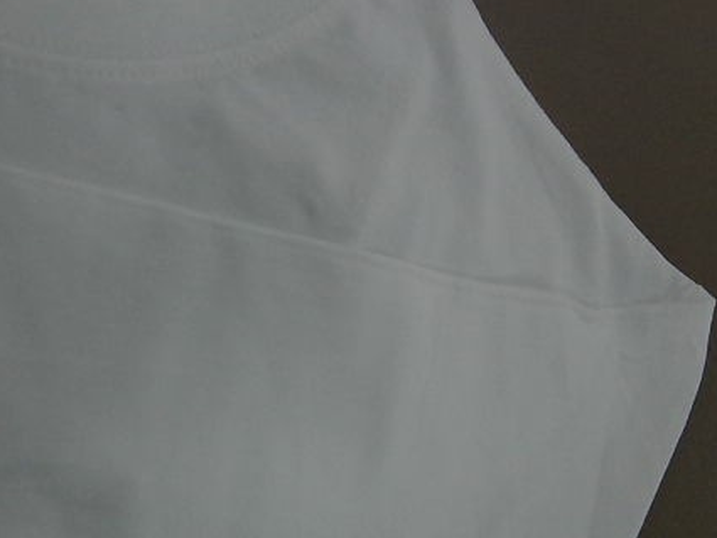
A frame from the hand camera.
Tell me how far into the scene the surface at (515, 216) sits, measured from the camera. Answer in centimeters. Use a full sentence.

The camera's distance to the surface at (515, 216) comes out to 26 centimetres.

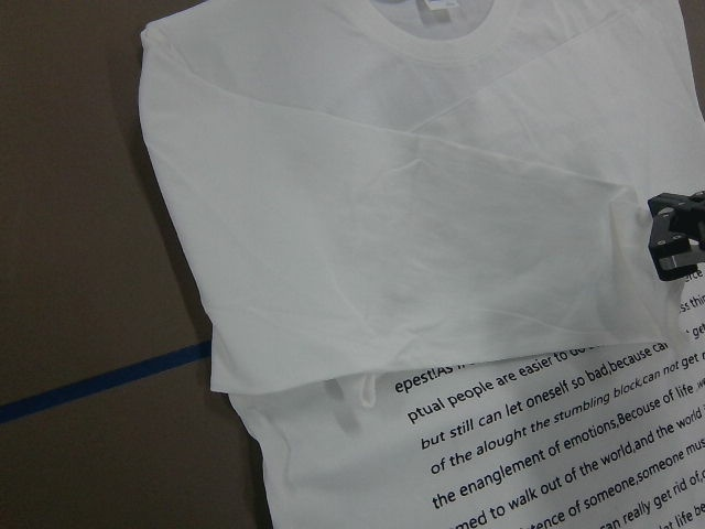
Tell me how far into the scene the surface at (668, 74) sits, measured from the camera. Answer in centimeters. Use a full sentence.

The camera's distance to the surface at (668, 74) comes out to 51 centimetres.

